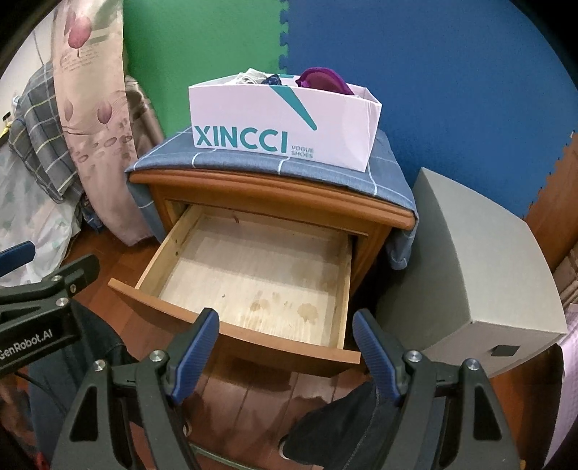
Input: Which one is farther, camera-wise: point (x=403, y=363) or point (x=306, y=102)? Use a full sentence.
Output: Of point (x=403, y=363) and point (x=306, y=102), the one with the larger depth is point (x=306, y=102).
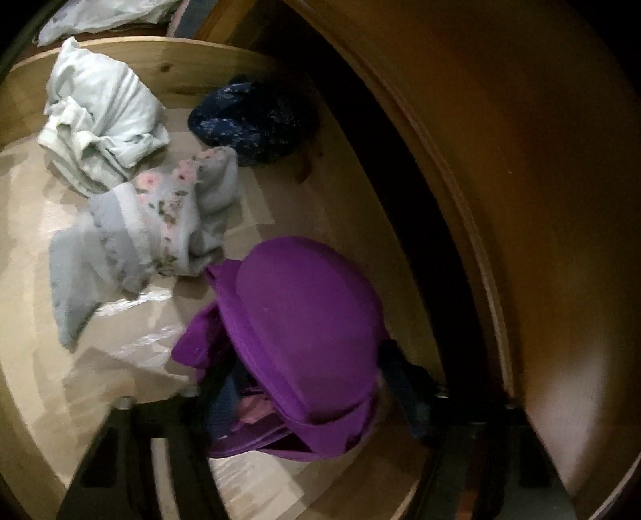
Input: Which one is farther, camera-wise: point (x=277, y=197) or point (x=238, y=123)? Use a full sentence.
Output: Of point (x=277, y=197) and point (x=238, y=123), the one with the larger depth is point (x=277, y=197).
